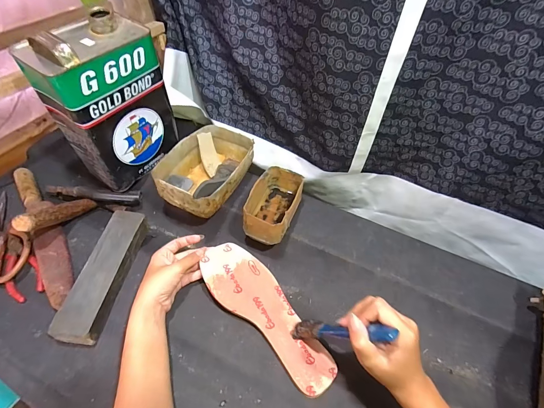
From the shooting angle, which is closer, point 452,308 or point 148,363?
point 148,363

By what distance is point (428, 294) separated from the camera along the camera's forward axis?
0.462 m

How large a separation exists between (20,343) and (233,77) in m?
0.629

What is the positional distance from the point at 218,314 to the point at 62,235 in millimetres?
287

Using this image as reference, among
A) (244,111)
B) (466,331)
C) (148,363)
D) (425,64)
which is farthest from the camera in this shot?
(244,111)

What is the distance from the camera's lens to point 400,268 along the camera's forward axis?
0.481 metres

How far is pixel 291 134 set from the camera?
685 millimetres

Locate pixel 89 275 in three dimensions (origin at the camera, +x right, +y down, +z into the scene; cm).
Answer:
(-25.5, 10.0, 41.2)

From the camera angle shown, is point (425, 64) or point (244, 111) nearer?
point (425, 64)

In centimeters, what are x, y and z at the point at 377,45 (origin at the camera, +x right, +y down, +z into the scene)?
(17.1, -25.8, 47.9)

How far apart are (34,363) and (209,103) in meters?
0.583

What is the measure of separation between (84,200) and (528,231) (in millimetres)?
884

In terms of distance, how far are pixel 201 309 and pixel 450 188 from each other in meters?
0.563

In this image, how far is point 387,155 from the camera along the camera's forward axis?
25.34 inches

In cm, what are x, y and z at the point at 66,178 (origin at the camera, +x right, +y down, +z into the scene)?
(-40.6, -5.0, 58.3)

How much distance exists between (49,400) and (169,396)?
146 mm

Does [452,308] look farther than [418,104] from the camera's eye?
No

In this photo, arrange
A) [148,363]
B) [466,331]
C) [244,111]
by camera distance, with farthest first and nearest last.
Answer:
[244,111], [466,331], [148,363]

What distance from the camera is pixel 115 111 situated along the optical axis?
17.97 inches

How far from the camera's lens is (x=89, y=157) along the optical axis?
0.503 m

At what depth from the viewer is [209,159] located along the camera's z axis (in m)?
0.575

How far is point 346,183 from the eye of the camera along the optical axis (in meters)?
0.721

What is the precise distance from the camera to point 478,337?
43.6cm
